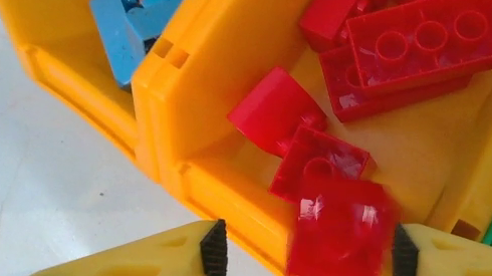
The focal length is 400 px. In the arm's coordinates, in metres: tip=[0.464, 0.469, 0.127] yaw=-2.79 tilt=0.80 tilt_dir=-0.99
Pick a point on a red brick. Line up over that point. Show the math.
Red brick: at (338, 232)
Going straight down, the gripper lands at: (338, 235)
Gap right in the picture: about 0.000 m
Gap up in the picture: about 0.001 m
Picture right, in the arm's axes = (cos(yaw), sin(yaw)) = (cos(-2.79), sin(-2.79)) = (-0.939, -0.344)
Picture up, in the arm's axes = (-sin(yaw), cos(yaw)) = (0.344, -0.939)
Move = gap right * picture right + gap up * picture up = 0.000 * (-0.939, -0.344) + 0.001 * (0.344, -0.939) = (0.000, -0.001) m
Goal = tip + move = (0.464, 0.469) + (0.000, -0.001) = (0.464, 0.468) m
Distance to move = sqrt(0.000^2 + (-0.001)^2) = 0.001 m
Lined up before the move (within 0.02 m)? 0.001 < 0.02, so yes
